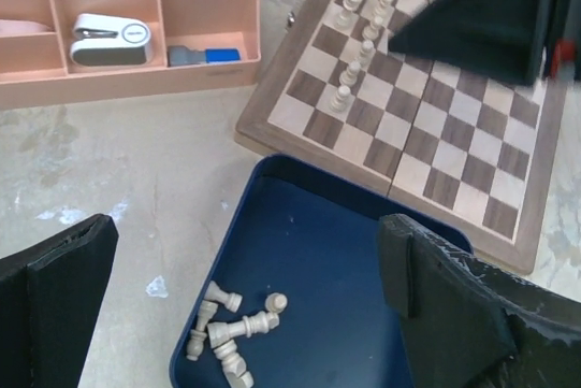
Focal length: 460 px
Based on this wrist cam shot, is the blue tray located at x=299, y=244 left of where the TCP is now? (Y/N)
N
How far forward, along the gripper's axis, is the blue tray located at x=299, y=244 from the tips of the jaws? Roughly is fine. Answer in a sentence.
The approach depth from the fingertips to the blue tray located at x=299, y=244 is about 5 inches.
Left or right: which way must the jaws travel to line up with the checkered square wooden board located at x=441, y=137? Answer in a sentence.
Horizontally, the checkered square wooden board is offset from the gripper to the right.
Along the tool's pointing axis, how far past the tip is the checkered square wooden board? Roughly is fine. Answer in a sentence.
The along-axis distance from the fingertips to the checkered square wooden board works out to 8 inches.
